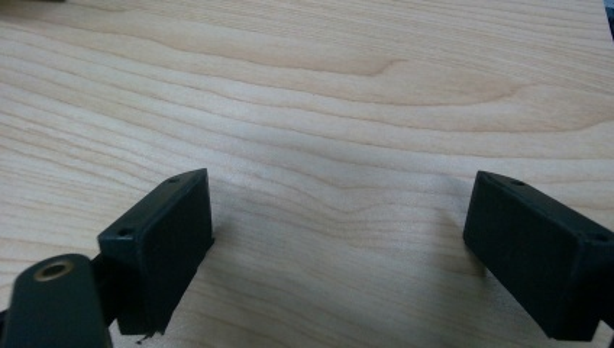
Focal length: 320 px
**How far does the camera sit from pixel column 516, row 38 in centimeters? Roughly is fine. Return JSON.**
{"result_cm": 14}

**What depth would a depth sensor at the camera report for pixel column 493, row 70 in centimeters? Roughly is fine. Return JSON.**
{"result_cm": 13}

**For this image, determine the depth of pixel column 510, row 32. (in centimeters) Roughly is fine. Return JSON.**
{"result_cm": 14}

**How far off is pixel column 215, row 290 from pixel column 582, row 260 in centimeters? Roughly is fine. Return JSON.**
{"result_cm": 9}

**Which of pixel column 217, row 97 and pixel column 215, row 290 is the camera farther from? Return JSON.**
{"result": "pixel column 217, row 97"}

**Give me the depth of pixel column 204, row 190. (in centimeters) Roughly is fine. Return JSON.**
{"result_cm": 8}

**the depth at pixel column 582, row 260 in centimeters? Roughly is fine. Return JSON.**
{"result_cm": 6}

